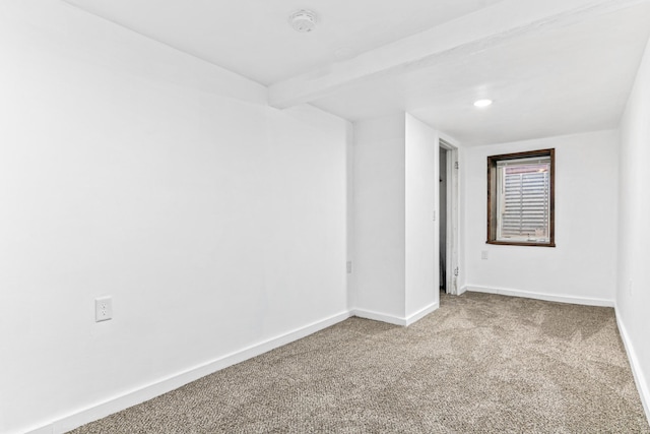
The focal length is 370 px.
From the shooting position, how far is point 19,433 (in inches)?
69.4

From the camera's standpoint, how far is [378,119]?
3.80 meters

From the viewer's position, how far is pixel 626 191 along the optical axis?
3285 millimetres

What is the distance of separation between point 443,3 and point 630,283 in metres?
2.63

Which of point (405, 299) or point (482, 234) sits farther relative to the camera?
point (482, 234)

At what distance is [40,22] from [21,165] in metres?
0.70

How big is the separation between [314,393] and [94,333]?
50.8 inches

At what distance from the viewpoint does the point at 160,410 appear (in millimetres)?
2115

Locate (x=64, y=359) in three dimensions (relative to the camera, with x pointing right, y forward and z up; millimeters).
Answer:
(-1326, 1899, -724)

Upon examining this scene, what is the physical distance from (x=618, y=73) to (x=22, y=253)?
149 inches

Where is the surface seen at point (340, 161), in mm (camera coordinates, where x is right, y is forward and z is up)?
(161, 3822, 572)

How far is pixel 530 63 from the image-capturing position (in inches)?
97.5

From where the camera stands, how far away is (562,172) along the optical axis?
4.61m

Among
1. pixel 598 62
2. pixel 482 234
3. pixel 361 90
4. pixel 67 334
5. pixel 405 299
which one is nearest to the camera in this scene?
pixel 67 334

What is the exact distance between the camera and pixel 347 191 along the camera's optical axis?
12.9 ft

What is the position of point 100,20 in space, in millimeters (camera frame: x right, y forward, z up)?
(-1218, 2020, 1061)

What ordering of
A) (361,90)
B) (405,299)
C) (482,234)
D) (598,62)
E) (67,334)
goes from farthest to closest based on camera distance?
1. (482,234)
2. (405,299)
3. (361,90)
4. (598,62)
5. (67,334)

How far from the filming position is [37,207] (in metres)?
1.81

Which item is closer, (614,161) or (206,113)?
(206,113)

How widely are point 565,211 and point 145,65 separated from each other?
4.75m

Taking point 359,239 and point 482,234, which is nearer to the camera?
point 359,239

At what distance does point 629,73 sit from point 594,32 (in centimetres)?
85

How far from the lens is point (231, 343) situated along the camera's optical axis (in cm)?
273
